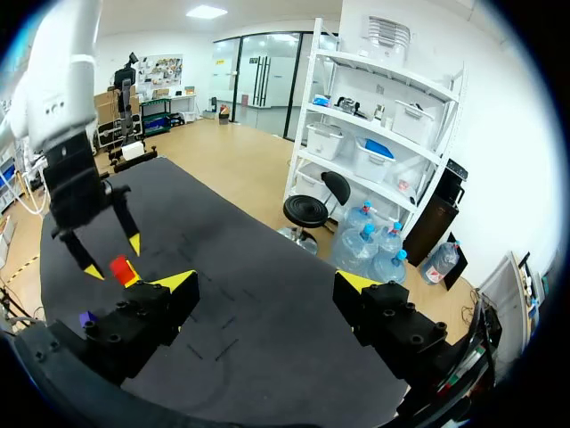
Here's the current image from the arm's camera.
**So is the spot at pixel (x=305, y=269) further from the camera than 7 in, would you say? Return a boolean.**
True

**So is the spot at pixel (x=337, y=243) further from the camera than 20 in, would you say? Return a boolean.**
True

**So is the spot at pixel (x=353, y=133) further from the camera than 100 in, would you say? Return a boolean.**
False

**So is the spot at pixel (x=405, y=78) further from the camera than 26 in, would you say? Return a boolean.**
True

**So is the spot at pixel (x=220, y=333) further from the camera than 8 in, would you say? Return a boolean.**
True

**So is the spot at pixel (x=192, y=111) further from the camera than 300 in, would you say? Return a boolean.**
False

